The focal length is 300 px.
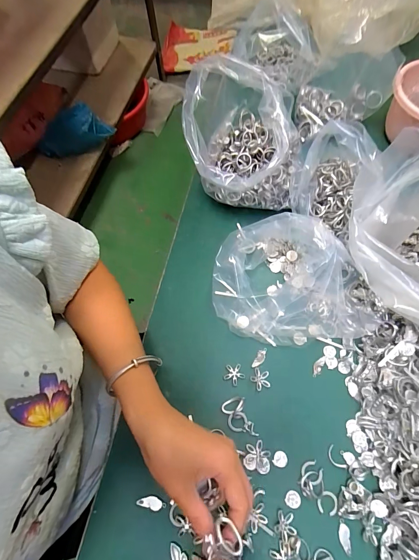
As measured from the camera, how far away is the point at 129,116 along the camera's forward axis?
4.212 feet

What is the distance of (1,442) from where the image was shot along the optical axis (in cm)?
19.3

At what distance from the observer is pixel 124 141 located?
54.14 inches

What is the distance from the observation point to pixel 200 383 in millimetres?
367

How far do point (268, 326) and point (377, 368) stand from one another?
13.0cm

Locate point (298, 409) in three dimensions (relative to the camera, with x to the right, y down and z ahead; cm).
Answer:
(10.3, 15.1, 35.6)

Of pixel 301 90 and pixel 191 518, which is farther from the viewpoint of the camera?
pixel 301 90

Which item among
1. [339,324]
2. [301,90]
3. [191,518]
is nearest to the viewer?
[191,518]

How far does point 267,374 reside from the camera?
14.53 inches

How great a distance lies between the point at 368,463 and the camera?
1.079 feet

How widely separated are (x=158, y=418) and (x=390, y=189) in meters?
0.337

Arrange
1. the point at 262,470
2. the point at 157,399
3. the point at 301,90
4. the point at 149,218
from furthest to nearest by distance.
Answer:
the point at 149,218 → the point at 301,90 → the point at 262,470 → the point at 157,399

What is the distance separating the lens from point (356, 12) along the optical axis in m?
0.566

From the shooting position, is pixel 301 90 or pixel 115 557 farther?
pixel 301 90

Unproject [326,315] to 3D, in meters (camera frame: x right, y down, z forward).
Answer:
(0.151, 0.045, 0.393)

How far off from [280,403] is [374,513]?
0.441 ft

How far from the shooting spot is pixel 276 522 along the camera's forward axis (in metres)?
0.308

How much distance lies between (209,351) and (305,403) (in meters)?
0.128

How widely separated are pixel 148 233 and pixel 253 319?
99.9 centimetres

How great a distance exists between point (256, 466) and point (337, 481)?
0.283ft

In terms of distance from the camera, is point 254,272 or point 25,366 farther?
point 254,272

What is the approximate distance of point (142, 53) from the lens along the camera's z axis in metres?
1.360

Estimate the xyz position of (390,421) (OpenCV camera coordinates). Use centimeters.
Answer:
(19.3, 15.0, 32.4)
